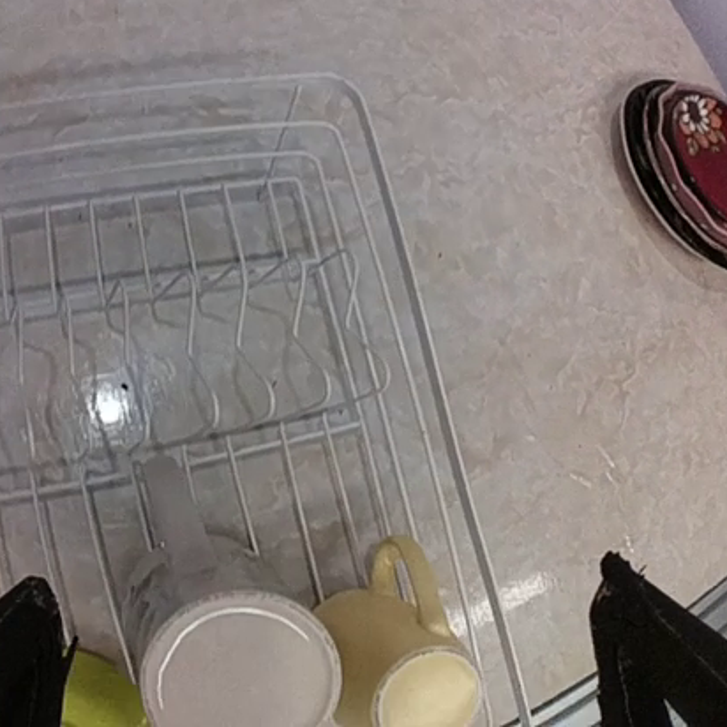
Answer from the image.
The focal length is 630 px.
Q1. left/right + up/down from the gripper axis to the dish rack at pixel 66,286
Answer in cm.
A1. 16.2 cm to the left, then 7.0 cm down

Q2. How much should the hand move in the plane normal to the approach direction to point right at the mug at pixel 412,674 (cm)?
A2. 4.1 cm to the right, then 16.8 cm down

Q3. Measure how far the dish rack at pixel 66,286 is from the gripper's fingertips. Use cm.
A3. 33.6 cm

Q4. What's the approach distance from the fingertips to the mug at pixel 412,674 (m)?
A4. 0.083 m

